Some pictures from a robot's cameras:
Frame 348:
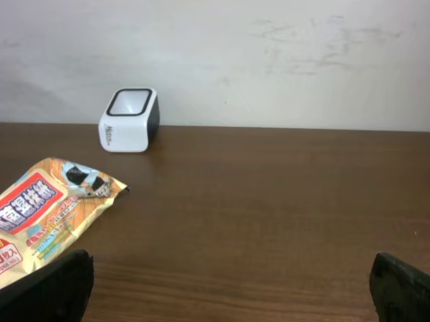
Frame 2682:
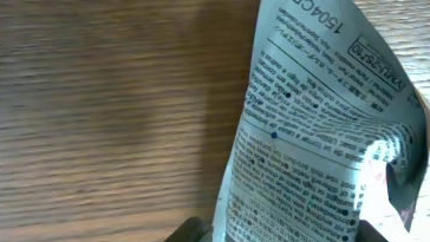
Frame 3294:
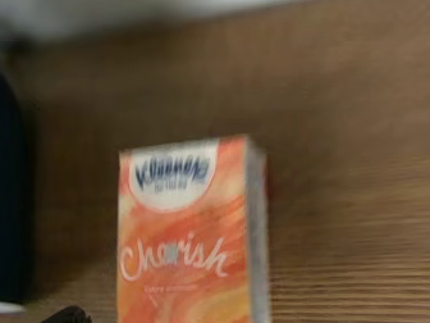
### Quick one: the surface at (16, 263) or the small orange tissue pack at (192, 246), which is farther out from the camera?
The surface at (16, 263).

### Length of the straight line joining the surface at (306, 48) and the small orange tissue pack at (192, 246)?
About 9.3 cm.

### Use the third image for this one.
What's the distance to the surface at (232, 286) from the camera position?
About 12.9 cm.

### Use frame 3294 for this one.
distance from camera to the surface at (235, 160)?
About 13.7 cm.

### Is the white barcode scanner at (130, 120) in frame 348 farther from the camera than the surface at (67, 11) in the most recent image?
Yes.

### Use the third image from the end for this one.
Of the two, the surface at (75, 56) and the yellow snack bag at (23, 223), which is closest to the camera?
The yellow snack bag at (23, 223).

